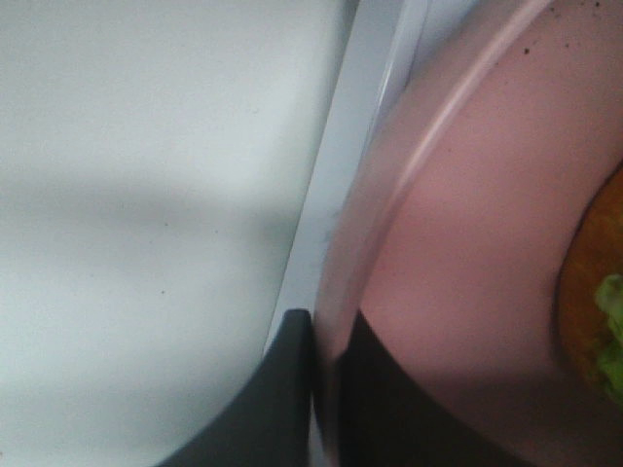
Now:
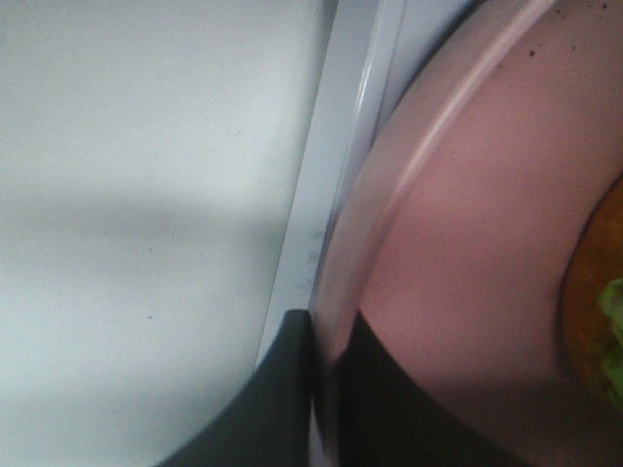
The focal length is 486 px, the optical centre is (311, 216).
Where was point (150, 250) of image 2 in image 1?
[154, 237]
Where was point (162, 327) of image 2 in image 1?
[165, 317]
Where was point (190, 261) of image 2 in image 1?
[195, 249]
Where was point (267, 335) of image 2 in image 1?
[274, 327]
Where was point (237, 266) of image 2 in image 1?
[243, 255]
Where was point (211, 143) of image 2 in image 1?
[219, 127]
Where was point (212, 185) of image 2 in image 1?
[220, 171]
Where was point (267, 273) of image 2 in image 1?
[274, 264]
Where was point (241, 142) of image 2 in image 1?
[251, 127]
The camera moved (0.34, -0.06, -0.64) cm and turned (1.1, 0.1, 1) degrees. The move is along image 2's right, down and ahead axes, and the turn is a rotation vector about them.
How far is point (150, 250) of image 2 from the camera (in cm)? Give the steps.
Match in image 1: (154, 237)
Lens distortion: small
Without the rotation = (154, 237) rotated by (-1.1, -0.1, -1) degrees = (153, 249)
Disparity in x = 153 - 150 = 3 px, too small to triangulate
Depth by eye ≈ 16.6 cm
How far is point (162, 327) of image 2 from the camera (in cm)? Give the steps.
Match in image 1: (165, 317)
Lens distortion: small
Without the rotation = (165, 317) rotated by (-1.1, -0.1, -1) degrees = (165, 329)
Disparity in x = 165 - 162 = 3 px, too small to triangulate
Depth by eye ≈ 17.3 cm
